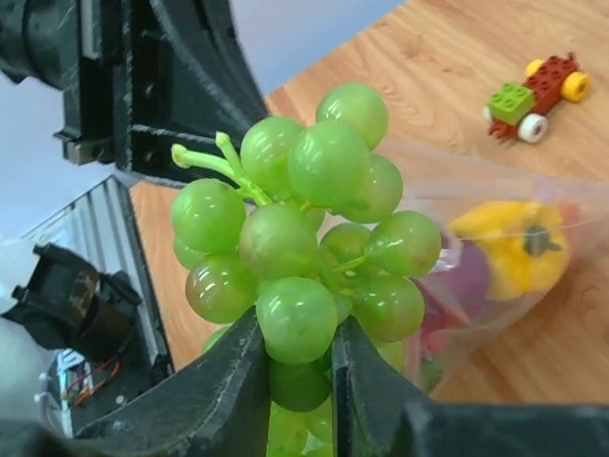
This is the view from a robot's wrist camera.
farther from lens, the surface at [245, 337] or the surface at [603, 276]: The surface at [603, 276]
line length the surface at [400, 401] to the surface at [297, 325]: 4 centimeters
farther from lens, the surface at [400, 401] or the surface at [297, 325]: The surface at [297, 325]
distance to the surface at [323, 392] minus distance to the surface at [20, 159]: -69 centimeters
